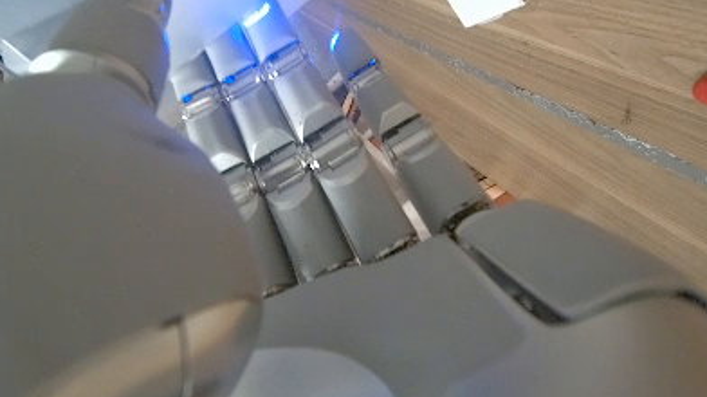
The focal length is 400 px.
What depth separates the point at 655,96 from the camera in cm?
31.4

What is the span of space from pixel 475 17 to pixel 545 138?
153 millimetres

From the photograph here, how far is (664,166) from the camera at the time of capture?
0.361 metres

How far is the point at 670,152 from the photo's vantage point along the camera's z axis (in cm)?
34.4

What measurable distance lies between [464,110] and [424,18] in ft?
0.486

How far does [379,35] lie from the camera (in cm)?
64.7

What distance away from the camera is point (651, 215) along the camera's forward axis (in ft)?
1.389

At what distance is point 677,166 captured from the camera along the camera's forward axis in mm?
351

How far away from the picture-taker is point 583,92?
0.371 metres

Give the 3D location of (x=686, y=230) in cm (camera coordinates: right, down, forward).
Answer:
(30.3, 2.5, 39.9)

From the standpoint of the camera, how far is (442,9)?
1.487 feet

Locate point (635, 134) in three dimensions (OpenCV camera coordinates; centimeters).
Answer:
(23.7, -5.1, 35.9)

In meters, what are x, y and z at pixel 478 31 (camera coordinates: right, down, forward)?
(0.131, -0.164, 0.430)

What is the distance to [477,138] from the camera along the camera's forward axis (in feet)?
2.052
